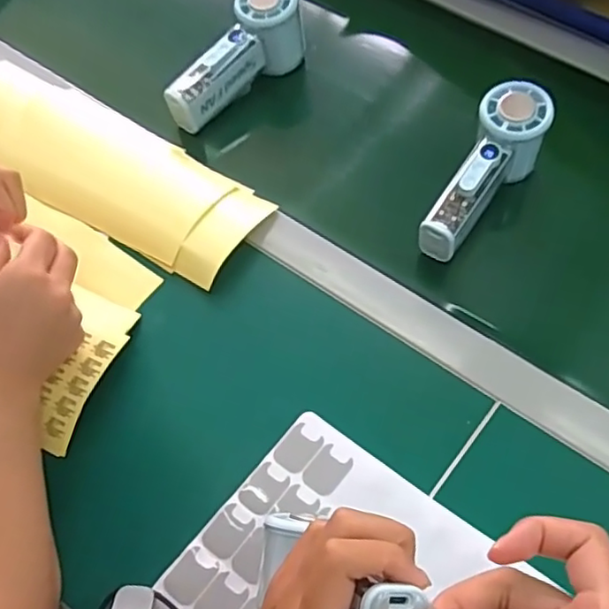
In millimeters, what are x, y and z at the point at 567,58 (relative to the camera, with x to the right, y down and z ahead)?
(285, -251, 683)

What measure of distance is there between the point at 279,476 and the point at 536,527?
0.216 metres

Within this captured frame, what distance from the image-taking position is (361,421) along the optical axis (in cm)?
43.9

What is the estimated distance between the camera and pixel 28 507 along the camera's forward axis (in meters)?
0.386

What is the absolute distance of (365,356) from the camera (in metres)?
0.464

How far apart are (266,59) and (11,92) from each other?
23.8cm

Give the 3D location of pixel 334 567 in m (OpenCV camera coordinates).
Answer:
(0.012, 0.107, 0.225)

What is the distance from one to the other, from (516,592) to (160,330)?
1.107 feet

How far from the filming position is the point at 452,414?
0.433 meters

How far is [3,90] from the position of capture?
2.053ft

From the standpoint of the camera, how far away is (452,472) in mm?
410

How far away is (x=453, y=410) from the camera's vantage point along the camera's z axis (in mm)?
434

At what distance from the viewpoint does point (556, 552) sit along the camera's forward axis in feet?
0.716

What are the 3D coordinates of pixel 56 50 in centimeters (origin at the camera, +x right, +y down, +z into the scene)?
(-31.3, -30.9, 87.5)

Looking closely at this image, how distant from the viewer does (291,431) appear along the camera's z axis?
423 mm

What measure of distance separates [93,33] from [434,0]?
0.453 meters

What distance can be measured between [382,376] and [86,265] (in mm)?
247

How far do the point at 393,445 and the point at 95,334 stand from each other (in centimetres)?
24.1
